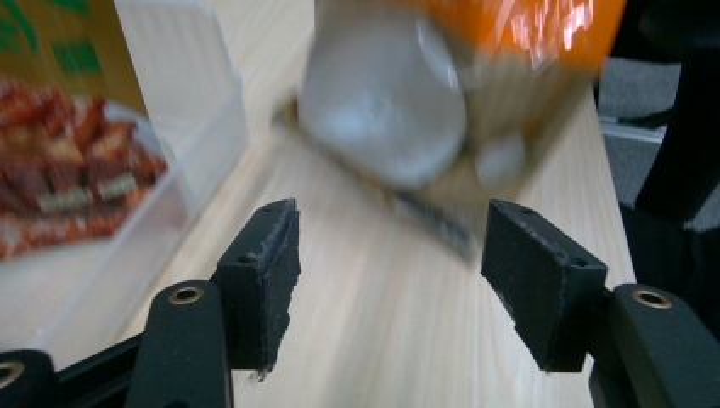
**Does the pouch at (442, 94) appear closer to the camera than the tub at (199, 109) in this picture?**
yes

